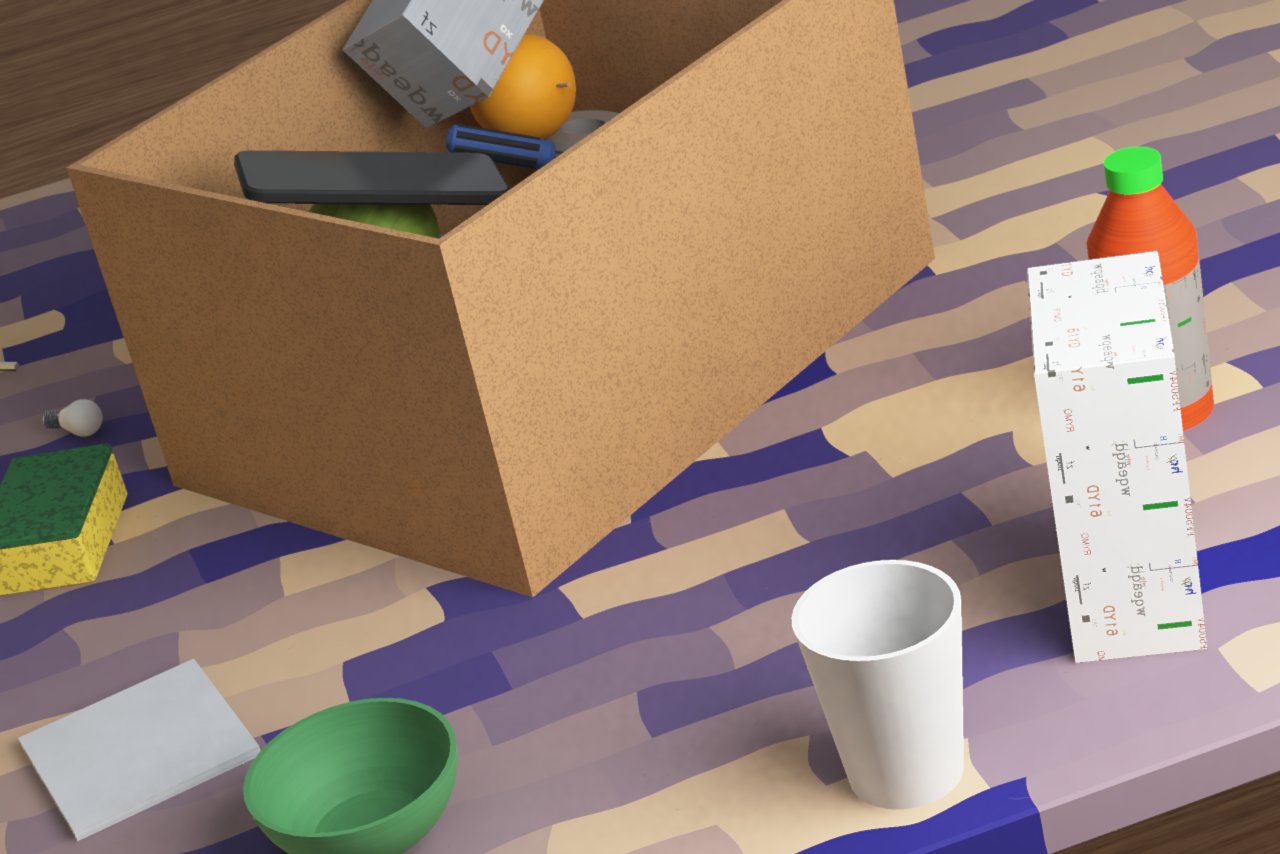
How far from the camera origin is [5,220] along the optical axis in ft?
6.809

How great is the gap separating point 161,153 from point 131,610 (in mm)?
272

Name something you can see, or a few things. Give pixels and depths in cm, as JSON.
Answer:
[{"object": "sponge", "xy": [57, 517], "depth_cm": 158.5}, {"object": "screwdriver", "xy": [501, 146], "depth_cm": 167.6}]

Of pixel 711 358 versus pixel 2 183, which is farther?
pixel 2 183

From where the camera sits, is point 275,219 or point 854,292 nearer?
point 275,219

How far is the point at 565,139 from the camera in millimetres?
1752

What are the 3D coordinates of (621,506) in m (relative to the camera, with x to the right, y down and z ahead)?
(-0.010, 0.045, 1.528)

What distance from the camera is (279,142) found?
1.674 meters

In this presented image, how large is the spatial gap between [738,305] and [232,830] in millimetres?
437

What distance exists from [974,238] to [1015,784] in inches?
21.82

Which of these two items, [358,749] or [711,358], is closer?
[358,749]

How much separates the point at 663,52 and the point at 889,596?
0.605 metres

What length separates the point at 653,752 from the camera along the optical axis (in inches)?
52.86

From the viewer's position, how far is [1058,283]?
1.319 m

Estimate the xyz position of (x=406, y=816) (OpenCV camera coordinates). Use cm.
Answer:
(-11.0, 18.3, 127.2)

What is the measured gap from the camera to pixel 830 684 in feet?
4.040

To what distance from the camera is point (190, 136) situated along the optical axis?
1619 mm

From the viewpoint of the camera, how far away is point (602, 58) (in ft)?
5.965
